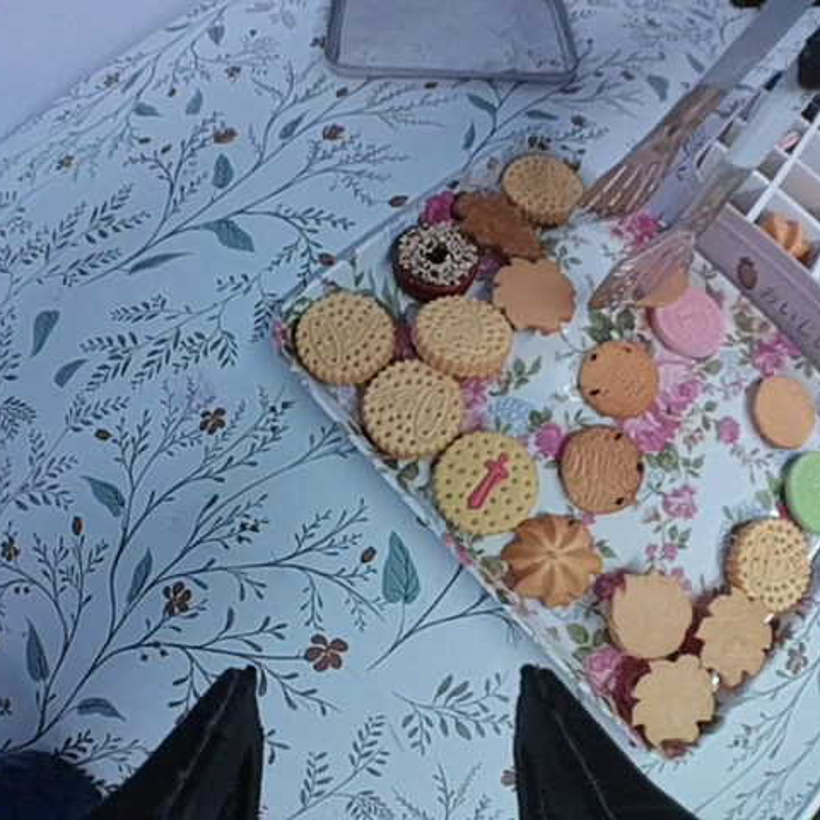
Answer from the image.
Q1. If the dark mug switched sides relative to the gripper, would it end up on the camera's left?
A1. no

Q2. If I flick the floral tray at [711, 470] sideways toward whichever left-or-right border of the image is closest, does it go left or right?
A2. right

